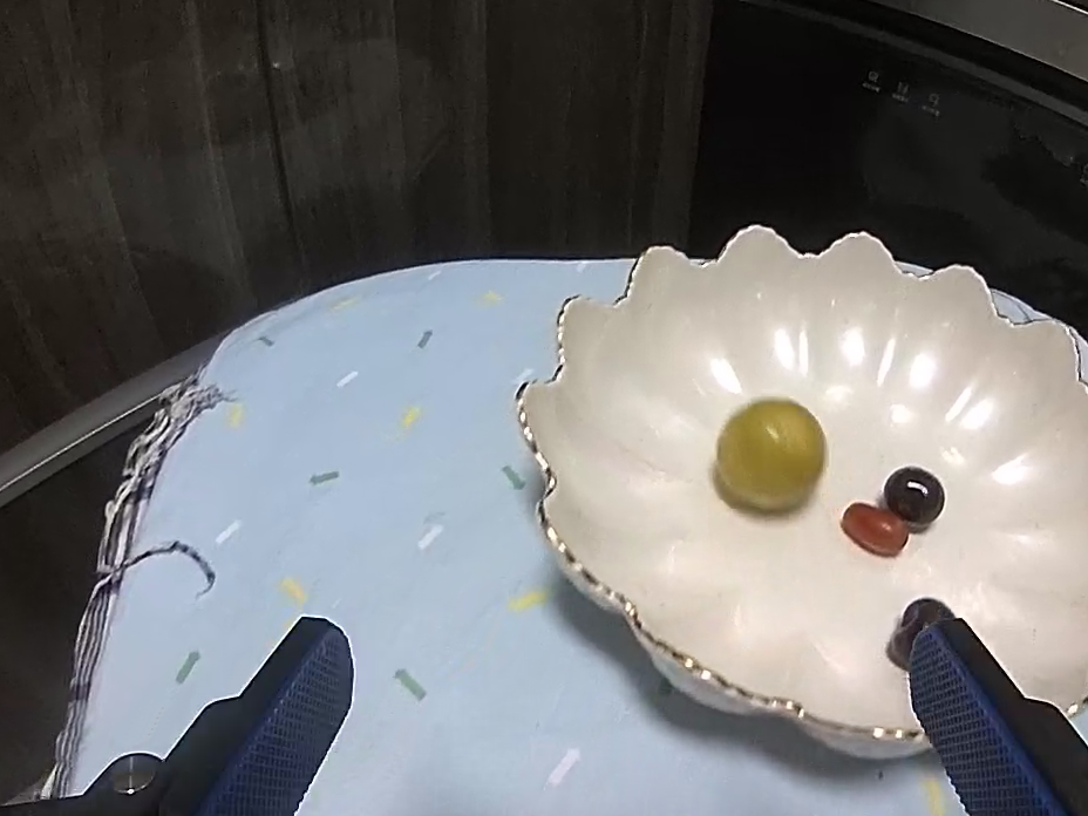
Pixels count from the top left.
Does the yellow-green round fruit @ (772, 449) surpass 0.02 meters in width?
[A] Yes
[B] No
A

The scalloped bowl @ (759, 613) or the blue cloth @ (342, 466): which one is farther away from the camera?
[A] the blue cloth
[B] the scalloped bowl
A

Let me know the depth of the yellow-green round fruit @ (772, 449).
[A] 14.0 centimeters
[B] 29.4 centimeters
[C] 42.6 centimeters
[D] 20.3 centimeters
B

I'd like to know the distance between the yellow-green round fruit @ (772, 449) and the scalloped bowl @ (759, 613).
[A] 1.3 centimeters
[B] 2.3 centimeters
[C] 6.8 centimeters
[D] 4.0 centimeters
C

